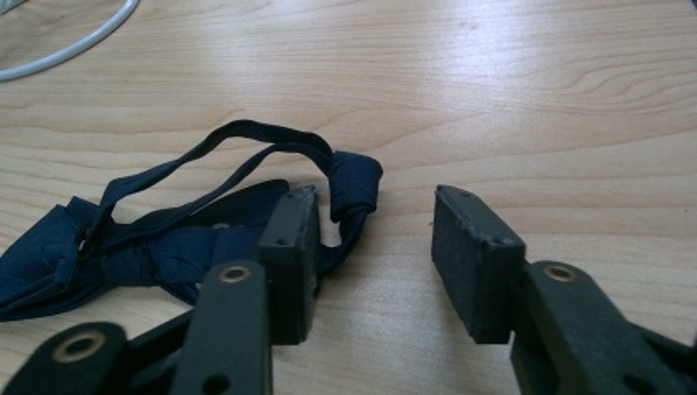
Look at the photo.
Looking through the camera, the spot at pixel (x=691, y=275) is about 4 in away.
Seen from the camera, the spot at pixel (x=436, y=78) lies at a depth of 6 in.
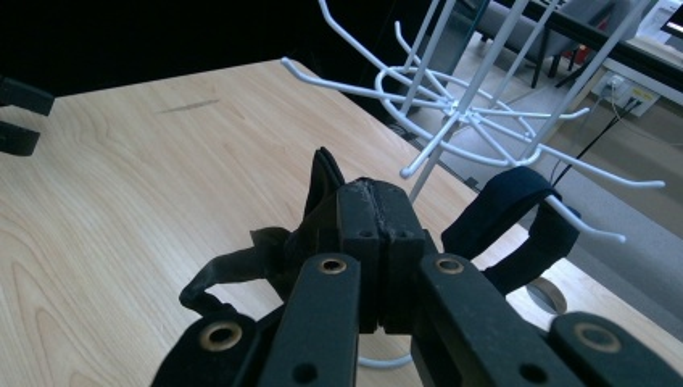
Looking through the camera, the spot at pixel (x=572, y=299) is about 16 in away.
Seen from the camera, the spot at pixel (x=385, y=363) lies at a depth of 11 in.
